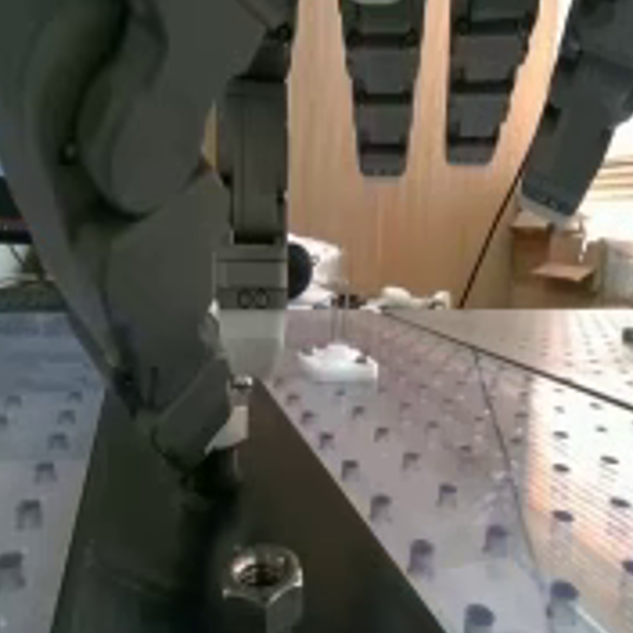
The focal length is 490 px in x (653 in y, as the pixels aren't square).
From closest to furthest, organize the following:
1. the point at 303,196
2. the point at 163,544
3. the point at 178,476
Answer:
the point at 163,544, the point at 178,476, the point at 303,196

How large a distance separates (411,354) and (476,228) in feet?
10.06

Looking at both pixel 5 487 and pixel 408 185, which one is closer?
pixel 5 487

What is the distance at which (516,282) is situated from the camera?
3.32m

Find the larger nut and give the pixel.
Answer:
(235,419)

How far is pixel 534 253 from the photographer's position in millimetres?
3185

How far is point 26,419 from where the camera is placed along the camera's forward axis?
21.2cm

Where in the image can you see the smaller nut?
(264,591)

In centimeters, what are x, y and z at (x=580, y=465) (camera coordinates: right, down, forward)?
(10.2, 4.3, 18.2)

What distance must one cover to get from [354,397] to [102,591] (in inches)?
6.32

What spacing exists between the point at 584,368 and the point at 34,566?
12.98 inches

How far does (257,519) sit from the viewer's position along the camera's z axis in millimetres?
128

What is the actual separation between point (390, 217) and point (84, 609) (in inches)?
114.50

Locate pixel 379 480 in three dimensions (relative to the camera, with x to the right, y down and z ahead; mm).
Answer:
(22, 42, 167)

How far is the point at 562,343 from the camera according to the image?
16.30 inches

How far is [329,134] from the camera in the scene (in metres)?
2.72

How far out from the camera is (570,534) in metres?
0.14

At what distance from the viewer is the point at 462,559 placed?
12.6 centimetres

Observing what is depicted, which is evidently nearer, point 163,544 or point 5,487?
point 163,544
